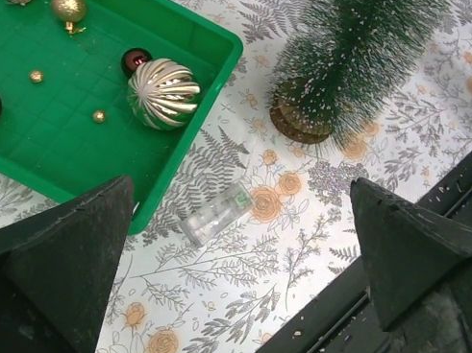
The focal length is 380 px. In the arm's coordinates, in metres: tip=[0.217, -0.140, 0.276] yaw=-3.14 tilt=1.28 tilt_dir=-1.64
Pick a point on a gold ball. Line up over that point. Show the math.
Gold ball: at (68, 7)
Where the gripper would land: (178, 252)
Offset right in the image: about -0.148 m
Offset up in the image: about 0.255 m
Image right, in the arm's axes = (cos(yaw), sin(yaw)) = (cos(-3.14), sin(-3.14)) = (-1.000, -0.002)
Image up, in the arm's axes = (-sin(yaw), cos(yaw)) = (0.002, -1.000)
Move = offset right * image right + offset up * image up = -0.148 * (-1.000, -0.002) + 0.255 * (0.002, -1.000) = (0.149, -0.255) m
New position = tip + move = (0.217, -0.140) + (0.149, -0.255) = (0.366, -0.395) m
Distance to move = sqrt(0.149^2 + (-0.255)^2) = 0.295 m
Lined up before moving (within 0.02 m)? 0.295 >= 0.02, so no
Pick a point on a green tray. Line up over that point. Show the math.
Green tray: at (49, 147)
Where the gripper would land: (178, 252)
Offset right in the image: about -0.143 m
Offset up in the image: about 0.099 m
Image right, in the arm's axes = (cos(yaw), sin(yaw)) = (cos(-3.14), sin(-3.14)) = (-1.000, -0.002)
Image up, in the arm's axes = (-sin(yaw), cos(yaw)) = (0.002, -1.000)
Move = offset right * image right + offset up * image up = -0.143 * (-1.000, -0.002) + 0.099 * (0.002, -1.000) = (0.143, -0.099) m
New position = tip + move = (0.217, -0.140) + (0.143, -0.099) = (0.360, -0.239) m
Distance to move = sqrt(0.143^2 + (-0.099)^2) = 0.174 m
Lined up before moving (within 0.02 m)? 0.174 >= 0.02, so no
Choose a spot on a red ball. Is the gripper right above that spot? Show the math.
Red ball: at (135, 56)
Where the gripper would land: (178, 252)
Offset right in the image: about -0.069 m
Offset up in the image: about 0.203 m
Image right, in the arm's axes = (cos(yaw), sin(yaw)) = (cos(-3.14), sin(-3.14)) = (-1.000, -0.002)
Image up, in the arm's axes = (-sin(yaw), cos(yaw)) = (0.002, -1.000)
Move = offset right * image right + offset up * image up = -0.069 * (-1.000, -0.002) + 0.203 * (0.002, -1.000) = (0.069, -0.203) m
New position = tip + move = (0.217, -0.140) + (0.069, -0.203) = (0.286, -0.343) m
Distance to move = sqrt(0.069^2 + (-0.203)^2) = 0.214 m
Lined up (within 0.02 m)? 0.214 >= 0.02, so no
